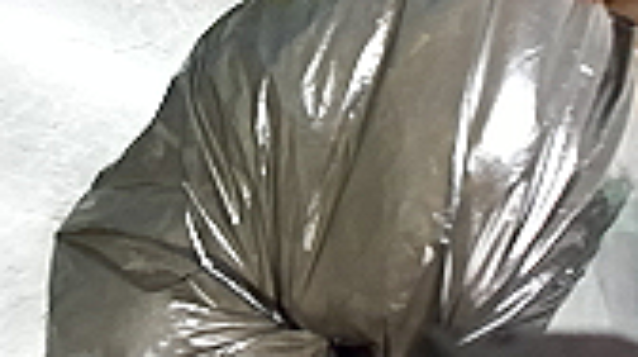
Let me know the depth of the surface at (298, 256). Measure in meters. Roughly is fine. 0.13 metres.
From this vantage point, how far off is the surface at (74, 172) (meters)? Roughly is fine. 0.50 metres.
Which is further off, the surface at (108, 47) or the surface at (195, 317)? The surface at (108, 47).
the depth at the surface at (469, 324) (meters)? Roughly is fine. 0.12 metres.
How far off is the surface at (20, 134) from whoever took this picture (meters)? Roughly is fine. 0.46 metres.
